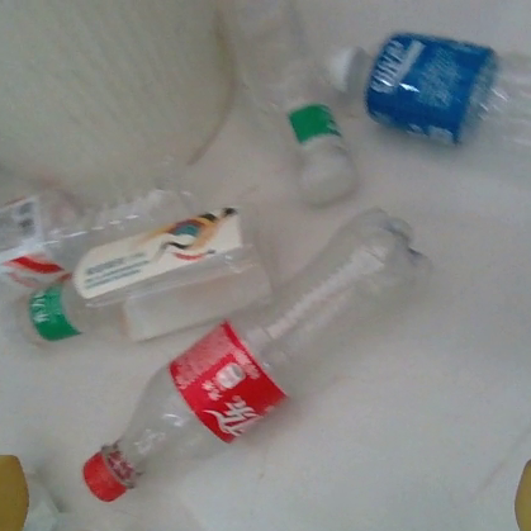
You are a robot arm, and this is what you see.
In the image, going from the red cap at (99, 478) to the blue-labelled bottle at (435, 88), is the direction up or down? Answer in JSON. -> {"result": "up"}
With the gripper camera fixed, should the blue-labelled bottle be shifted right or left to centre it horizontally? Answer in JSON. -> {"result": "left"}
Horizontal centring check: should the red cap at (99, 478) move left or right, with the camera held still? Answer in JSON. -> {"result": "right"}
